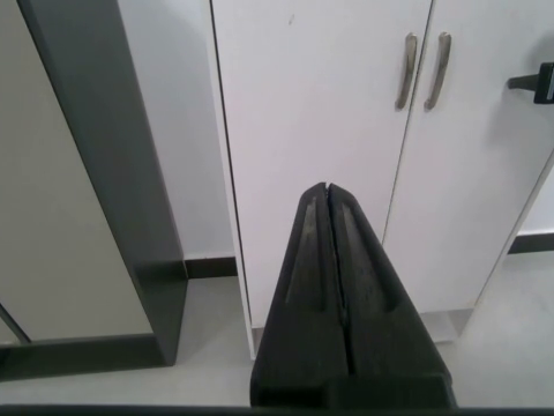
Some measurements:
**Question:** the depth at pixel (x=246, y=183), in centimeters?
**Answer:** 49 centimeters

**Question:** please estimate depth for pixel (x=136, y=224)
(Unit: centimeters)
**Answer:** 61 centimeters

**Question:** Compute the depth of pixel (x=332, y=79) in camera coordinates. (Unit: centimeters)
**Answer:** 41 centimeters

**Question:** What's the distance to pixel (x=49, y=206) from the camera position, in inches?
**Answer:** 19 inches

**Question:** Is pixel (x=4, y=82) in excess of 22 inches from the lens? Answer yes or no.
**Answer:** no

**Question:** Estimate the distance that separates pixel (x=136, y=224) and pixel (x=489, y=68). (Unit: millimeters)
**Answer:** 540 millimeters

